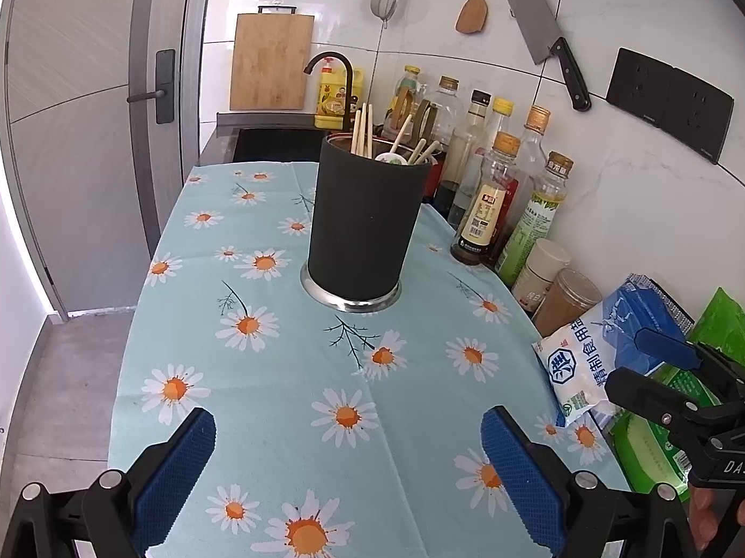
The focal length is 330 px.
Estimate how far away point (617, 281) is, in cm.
31.1
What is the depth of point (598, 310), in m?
0.290
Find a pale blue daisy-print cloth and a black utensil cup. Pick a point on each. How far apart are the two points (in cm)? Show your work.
Pale blue daisy-print cloth: pixel (350, 495), depth ≈ 21.5 cm
Black utensil cup: pixel (368, 201), depth ≈ 27.7 cm
Difference across the image ≈ 23.1 cm
Depth difference = 27.7 − 21.5 = 6.2 cm
Straight-line distance = √(difference across the image² + depth difference²) = √(23.1² + 6.2²) = 23.9 cm
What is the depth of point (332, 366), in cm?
29.9
